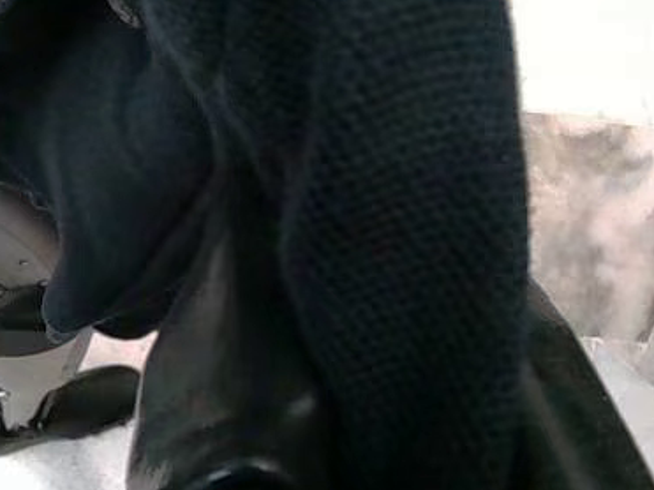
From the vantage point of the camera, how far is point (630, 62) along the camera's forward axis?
3.190 feet

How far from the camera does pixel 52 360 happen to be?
44.7 cm

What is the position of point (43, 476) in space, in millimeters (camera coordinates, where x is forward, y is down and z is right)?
(687, 231, -283)

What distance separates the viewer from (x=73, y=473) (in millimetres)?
694

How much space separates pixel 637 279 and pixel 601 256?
4.5cm

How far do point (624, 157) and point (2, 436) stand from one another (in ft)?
2.545

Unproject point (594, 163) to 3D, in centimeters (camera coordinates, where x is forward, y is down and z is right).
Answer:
(90.3, -10.1, 32.5)

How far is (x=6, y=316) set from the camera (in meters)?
0.383

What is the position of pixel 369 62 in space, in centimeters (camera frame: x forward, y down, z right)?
(6.9, -1.8, 0.4)

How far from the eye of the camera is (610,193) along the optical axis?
888 millimetres

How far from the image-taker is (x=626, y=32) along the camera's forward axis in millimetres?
991

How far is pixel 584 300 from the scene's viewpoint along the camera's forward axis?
83.1 centimetres

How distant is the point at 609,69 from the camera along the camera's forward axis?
96.3 cm

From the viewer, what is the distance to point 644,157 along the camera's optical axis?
913 millimetres

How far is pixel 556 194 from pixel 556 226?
1.66 inches

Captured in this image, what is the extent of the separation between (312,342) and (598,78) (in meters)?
0.986
